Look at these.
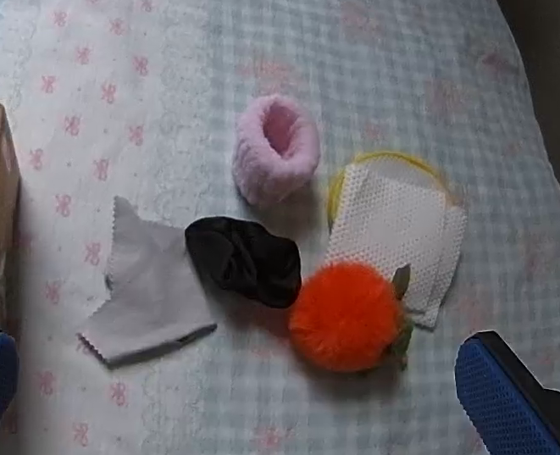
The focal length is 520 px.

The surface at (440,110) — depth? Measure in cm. 46 cm
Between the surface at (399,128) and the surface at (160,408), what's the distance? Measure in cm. 30 cm
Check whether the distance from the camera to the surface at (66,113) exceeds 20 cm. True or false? true
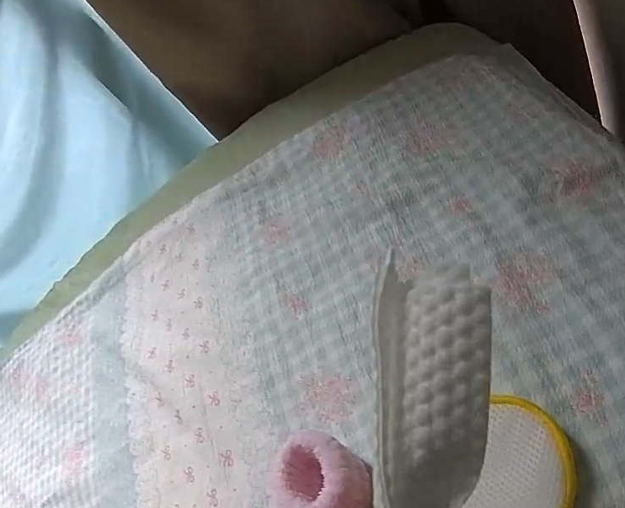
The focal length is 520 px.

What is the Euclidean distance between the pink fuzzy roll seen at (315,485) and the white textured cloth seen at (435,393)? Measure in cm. 24 cm
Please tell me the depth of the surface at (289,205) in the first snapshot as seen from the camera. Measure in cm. 39 cm
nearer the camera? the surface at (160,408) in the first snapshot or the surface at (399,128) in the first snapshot the surface at (160,408) in the first snapshot
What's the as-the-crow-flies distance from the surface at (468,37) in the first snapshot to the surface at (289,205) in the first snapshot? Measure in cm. 30 cm
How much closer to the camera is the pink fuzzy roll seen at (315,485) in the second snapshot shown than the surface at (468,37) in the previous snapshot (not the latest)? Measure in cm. 20 cm
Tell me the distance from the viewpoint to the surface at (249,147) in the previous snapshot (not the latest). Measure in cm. 34 cm
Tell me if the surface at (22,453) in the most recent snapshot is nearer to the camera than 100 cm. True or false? true
